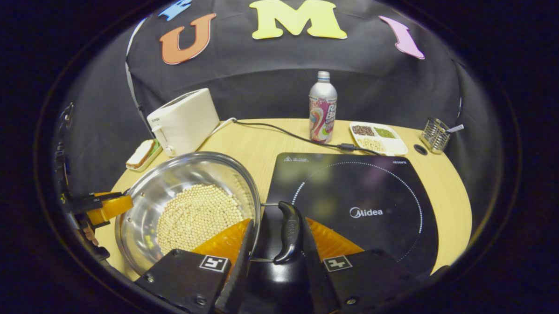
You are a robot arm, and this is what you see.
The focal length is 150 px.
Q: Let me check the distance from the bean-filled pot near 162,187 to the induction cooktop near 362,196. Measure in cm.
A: 34.8 cm.
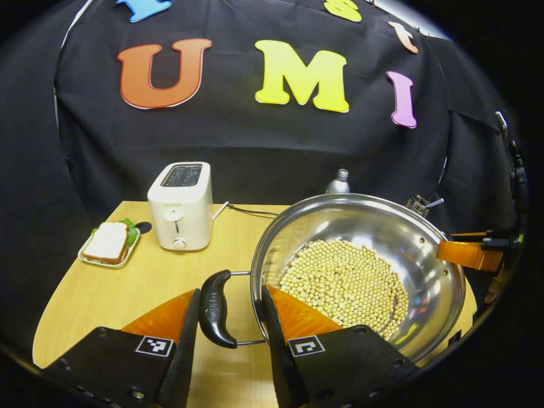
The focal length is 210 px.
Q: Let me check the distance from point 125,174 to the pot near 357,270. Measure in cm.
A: 69.1 cm.
